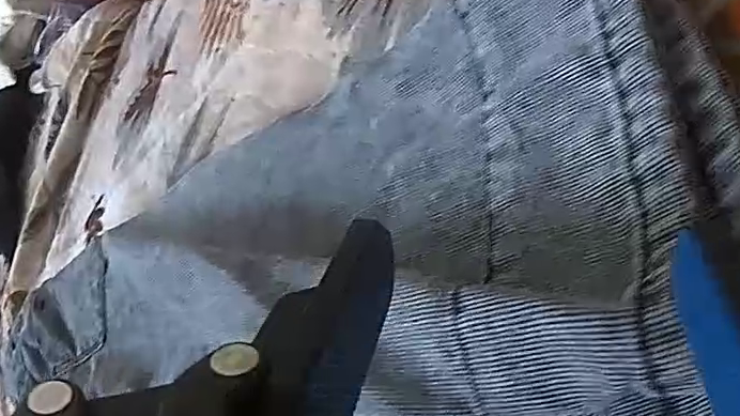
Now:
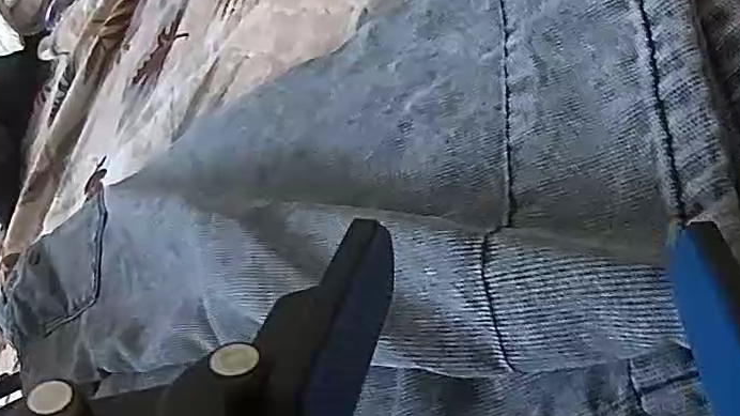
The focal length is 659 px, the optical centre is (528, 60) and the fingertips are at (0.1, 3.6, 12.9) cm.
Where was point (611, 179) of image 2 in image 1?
[585, 251]
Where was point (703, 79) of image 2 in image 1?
[677, 155]
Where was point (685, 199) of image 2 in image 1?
[655, 271]
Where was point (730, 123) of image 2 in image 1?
[705, 198]
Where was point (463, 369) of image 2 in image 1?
out of view
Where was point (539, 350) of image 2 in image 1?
[511, 396]
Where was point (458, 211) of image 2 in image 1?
[440, 273]
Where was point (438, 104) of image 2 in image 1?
[420, 167]
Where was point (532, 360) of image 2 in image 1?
[505, 407]
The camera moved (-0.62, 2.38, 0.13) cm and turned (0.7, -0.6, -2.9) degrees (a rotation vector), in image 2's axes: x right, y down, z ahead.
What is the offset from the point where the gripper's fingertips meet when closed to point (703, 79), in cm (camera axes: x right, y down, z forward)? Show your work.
Match in image 1: (677, 155)
Lens distortion: small
Corrected for the turn = (677, 155) rotated by (-0.7, 0.6, 2.9) degrees = (679, 171)
Disparity in y = 171 - 79 = 92 px
Pixels from centre = 171 - 60 = 111 px
Depth = (focal length · move down - pixels from centre · move ahead) / disparity = (659 · 2.38 - 111 · 0.13) / 92 = (1568.42 - 14.43) / 92 = 1553.99 / 92 = 16.9 cm
Right of the camera = (x - centre x) · depth / focal length = (703 - 528) · 16.9 / 659 = 4.5 cm
Down from the camera = (y - centre y) · depth / focal length = (79 - 60) · 16.9 / 659 = 0.5 cm
From the fingertips = (right, down, depth) - fingertips = (4.5, 0.5, 16.9) - (0.1, 3.6, 12.9) = (4.4, -3.1, 4.0) cm
Would the fingertips close on that exact spot? no
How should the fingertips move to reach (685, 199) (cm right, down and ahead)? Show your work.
Match in image 1: (655, 271)
Lens distortion: too large to triangulate
Estimated depth ≈ 15.1 cm
Right of the camera ≈ 3.8 cm
Down from the camera ≈ 3.3 cm
From the fingertips = (right, down, depth) - fingertips = (3.8, 3.3, 15.1) - (0.1, 3.6, 12.9) = (3.7, -0.3, 2.2) cm
Would the fingertips close on that exact spot? no
